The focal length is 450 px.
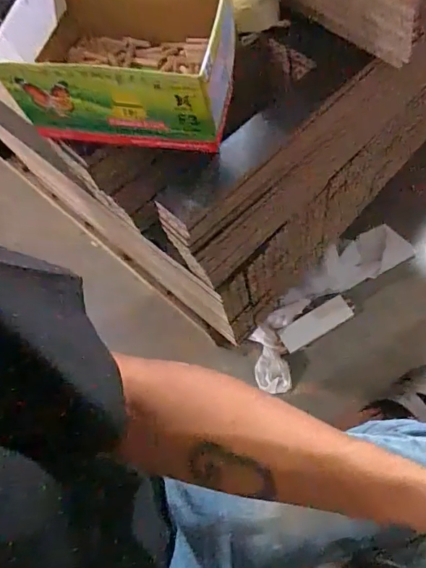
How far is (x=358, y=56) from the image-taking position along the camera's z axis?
2.162 feet

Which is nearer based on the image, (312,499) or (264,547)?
(312,499)

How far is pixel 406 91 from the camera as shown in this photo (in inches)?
29.50

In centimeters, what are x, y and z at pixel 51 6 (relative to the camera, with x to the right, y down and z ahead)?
(-18.4, -33.6, 61.8)

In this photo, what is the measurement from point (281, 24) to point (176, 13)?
152 mm

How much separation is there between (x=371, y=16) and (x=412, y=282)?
65.8 cm

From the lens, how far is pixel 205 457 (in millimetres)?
313

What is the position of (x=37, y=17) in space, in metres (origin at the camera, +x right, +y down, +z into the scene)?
(-0.199, -0.319, 0.616)

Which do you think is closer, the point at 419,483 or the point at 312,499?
the point at 419,483

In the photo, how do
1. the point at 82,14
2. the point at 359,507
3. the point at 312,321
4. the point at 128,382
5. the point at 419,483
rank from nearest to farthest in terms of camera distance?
the point at 419,483, the point at 359,507, the point at 128,382, the point at 82,14, the point at 312,321

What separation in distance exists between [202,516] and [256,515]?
0.178 feet

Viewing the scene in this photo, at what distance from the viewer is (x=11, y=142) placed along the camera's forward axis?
1.03 m

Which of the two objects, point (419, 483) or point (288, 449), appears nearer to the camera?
point (419, 483)

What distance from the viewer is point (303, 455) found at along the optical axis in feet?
0.95

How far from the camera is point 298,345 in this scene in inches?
41.04

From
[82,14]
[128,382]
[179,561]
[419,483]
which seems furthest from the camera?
[82,14]

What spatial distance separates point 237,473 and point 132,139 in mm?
459

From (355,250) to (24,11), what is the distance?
771 mm

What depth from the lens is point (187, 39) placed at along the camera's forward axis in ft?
2.21

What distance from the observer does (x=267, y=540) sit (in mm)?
461

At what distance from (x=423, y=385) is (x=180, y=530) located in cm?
66.8

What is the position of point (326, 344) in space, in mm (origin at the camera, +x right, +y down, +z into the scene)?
(279, 148, 1046)

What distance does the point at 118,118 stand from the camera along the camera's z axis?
0.60 m
